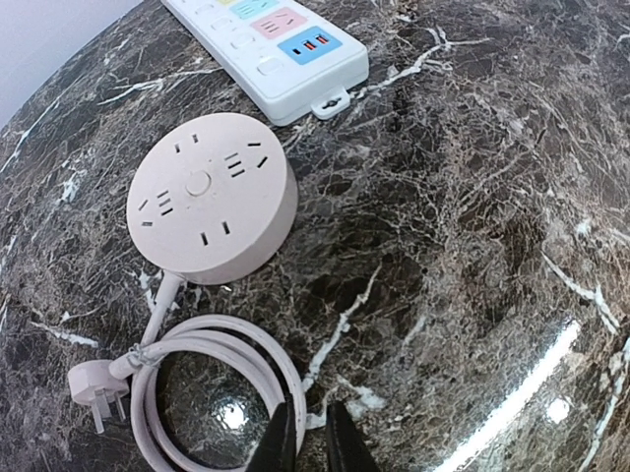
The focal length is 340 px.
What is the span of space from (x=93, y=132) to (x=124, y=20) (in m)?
0.21

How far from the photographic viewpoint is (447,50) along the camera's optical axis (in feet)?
0.72

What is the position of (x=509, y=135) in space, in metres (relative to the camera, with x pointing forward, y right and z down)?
(0.188, 0.133, -0.067)

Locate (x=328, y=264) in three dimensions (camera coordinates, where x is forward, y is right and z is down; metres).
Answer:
(0.181, 0.011, 0.014)

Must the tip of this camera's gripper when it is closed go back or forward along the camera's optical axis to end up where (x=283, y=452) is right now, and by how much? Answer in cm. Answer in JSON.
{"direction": "back", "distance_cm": 2.8}

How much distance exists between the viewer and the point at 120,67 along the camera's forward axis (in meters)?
0.29

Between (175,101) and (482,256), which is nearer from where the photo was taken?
(482,256)

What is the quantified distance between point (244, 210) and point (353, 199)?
0.206ft

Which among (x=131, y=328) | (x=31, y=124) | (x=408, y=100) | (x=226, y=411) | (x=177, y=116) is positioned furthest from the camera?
(x=31, y=124)

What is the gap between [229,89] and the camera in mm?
240

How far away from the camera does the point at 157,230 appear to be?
173 mm

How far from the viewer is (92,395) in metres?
0.15

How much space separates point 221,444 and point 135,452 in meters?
0.06

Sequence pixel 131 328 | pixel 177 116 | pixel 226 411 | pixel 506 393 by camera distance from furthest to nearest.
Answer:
pixel 177 116 > pixel 131 328 > pixel 226 411 > pixel 506 393

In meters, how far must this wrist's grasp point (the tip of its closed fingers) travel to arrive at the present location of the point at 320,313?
0.08

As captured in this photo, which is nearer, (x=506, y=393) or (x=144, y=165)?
(x=506, y=393)

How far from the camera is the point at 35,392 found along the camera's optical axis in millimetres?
183

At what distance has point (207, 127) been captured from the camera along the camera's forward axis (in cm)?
19.2

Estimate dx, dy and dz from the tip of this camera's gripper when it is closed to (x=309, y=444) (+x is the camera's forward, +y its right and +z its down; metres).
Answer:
(0.057, -0.001, 0.051)

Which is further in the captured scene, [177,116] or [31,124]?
[31,124]

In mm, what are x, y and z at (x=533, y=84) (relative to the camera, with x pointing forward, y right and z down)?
(199, 172, -116)

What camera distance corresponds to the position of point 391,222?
0.18 m

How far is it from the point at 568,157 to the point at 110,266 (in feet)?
1.05

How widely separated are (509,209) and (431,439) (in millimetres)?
133

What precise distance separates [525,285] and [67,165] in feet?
1.19

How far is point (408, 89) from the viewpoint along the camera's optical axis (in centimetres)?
21.2

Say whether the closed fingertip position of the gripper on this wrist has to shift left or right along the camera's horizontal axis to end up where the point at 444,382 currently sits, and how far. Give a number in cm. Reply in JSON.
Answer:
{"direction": "right", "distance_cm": 6.6}
